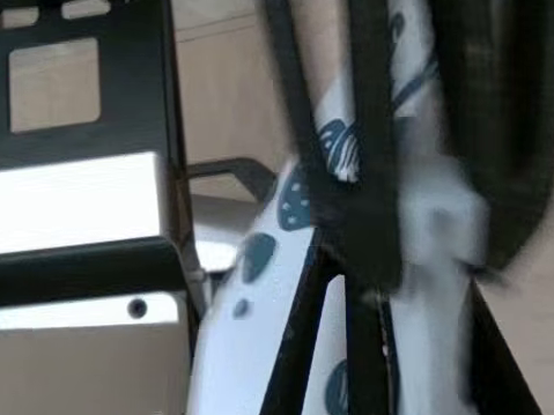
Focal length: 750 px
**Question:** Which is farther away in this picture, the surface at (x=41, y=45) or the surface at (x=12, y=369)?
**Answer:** The surface at (x=41, y=45)

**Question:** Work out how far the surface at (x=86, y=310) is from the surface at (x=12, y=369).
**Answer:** 8.3 inches

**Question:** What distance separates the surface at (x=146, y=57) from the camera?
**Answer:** 19.0 inches

